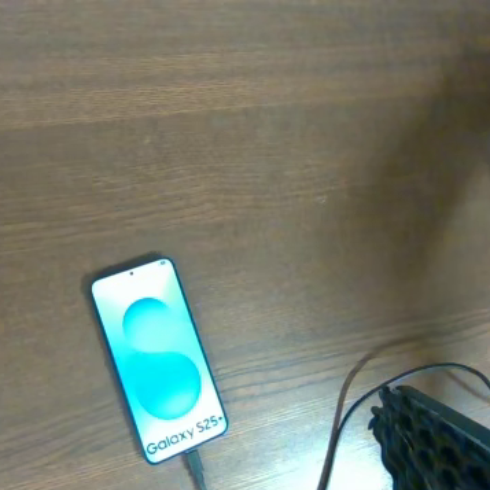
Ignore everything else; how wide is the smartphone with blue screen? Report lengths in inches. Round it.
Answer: 3
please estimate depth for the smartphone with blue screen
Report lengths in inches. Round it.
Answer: 15
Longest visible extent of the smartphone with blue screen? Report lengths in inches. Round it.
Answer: 6
